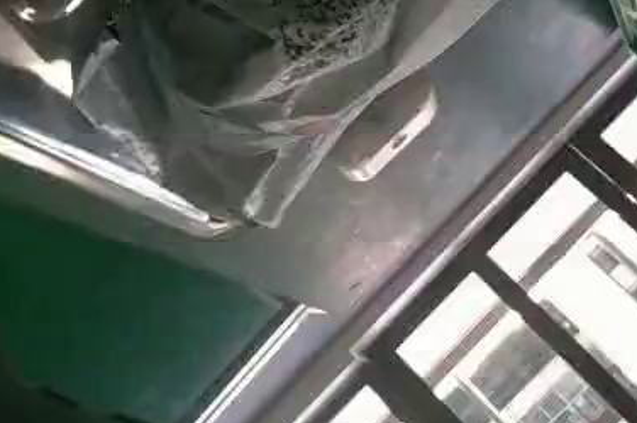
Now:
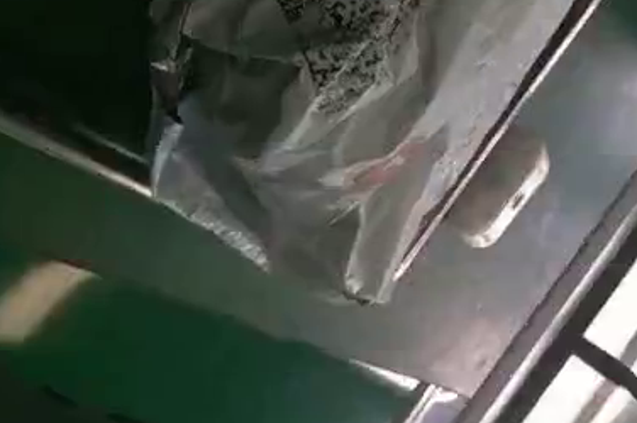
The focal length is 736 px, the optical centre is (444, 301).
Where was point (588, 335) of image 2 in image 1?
[491, 254]
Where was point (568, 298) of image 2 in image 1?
[480, 214]
